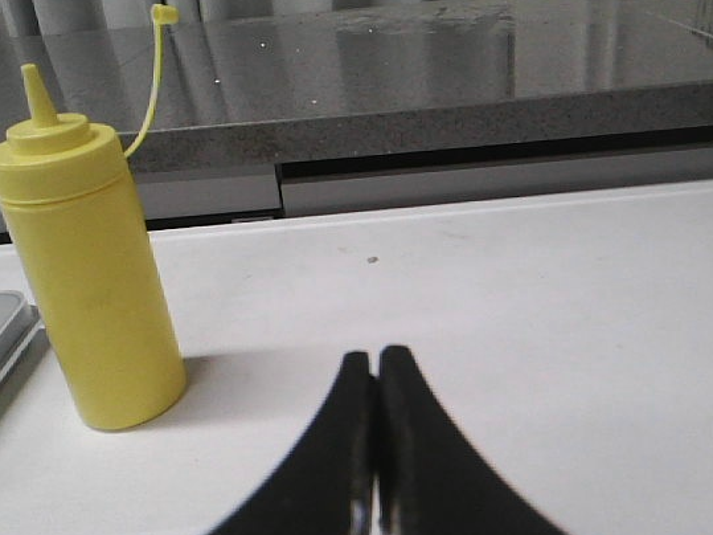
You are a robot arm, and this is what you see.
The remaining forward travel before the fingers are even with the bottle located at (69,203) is 0.19m.
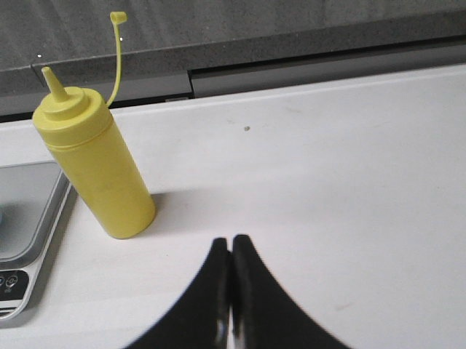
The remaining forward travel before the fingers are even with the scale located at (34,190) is 0.29m.
